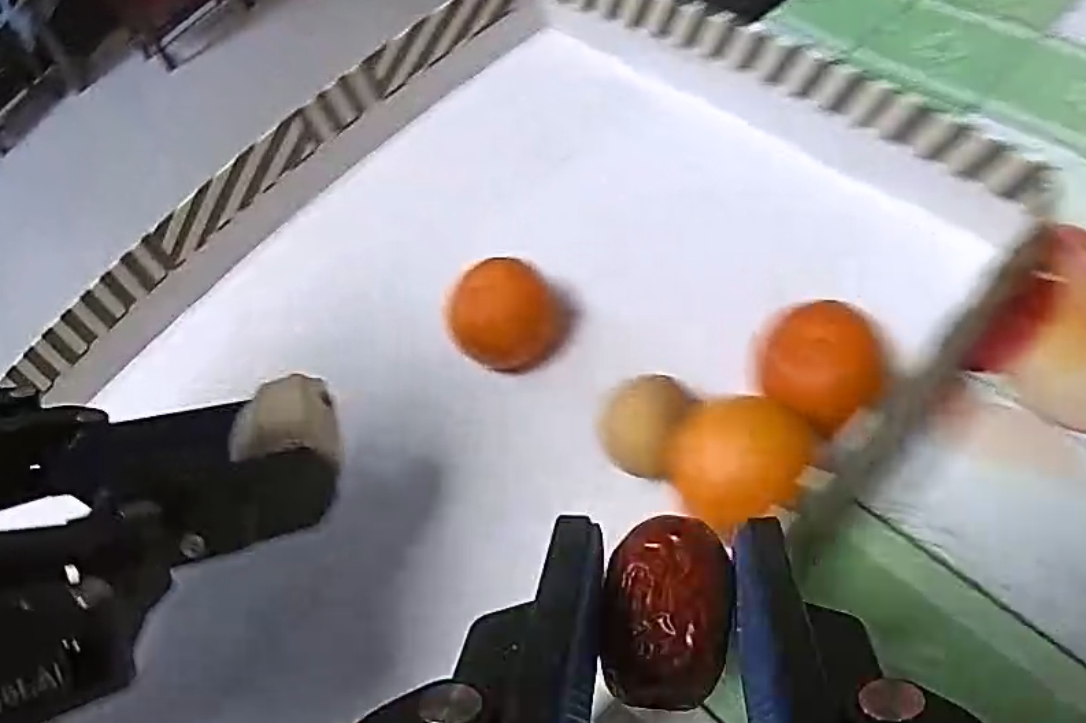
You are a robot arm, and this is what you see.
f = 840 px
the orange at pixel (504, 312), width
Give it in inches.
1.1
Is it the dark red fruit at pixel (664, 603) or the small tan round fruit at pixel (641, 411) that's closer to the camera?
dark red fruit
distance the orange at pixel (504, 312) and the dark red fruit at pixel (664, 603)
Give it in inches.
4.9
